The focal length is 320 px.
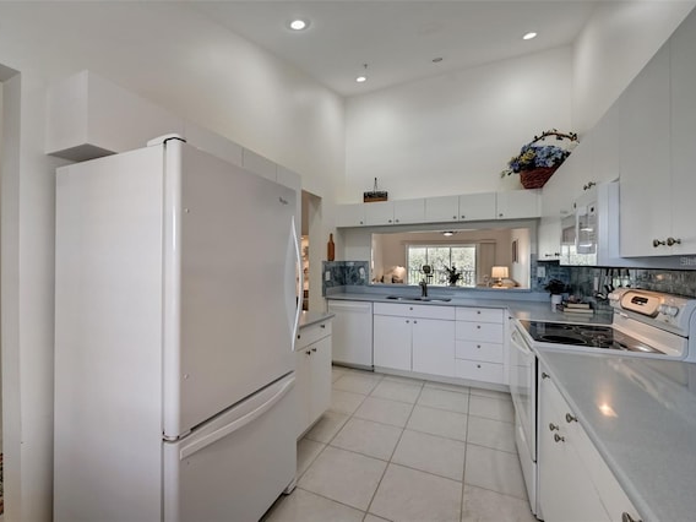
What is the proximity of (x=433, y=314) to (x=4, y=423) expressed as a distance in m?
3.30

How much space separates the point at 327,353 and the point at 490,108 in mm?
3394

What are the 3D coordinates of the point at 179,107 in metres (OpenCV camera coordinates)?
(-1.23, -1.11, 2.23)

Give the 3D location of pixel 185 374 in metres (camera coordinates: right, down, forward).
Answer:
(-0.59, 0.41, 1.12)

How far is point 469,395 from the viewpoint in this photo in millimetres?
3229

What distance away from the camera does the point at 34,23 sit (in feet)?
4.75

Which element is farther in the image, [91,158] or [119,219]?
[91,158]

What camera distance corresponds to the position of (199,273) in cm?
117

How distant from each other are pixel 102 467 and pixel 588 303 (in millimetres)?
3491

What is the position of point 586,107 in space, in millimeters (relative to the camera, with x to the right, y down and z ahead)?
(2153, -1397, 2971)

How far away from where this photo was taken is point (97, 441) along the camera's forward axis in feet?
4.05

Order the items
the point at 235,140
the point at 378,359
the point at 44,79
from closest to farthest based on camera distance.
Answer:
the point at 44,79, the point at 235,140, the point at 378,359

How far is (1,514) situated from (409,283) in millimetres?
3865

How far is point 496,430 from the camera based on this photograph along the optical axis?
2557 mm

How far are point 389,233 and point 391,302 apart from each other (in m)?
1.03

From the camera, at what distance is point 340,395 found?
3.18 m

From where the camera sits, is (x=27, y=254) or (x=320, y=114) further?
(x=320, y=114)

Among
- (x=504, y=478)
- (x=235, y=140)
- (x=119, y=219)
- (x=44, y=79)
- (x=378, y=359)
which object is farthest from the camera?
(x=378, y=359)

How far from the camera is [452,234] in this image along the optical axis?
3.98m

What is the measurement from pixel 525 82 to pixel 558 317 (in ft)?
8.91

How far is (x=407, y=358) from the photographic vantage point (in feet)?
11.9

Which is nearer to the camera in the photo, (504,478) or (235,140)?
(504,478)

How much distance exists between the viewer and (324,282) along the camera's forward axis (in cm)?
400
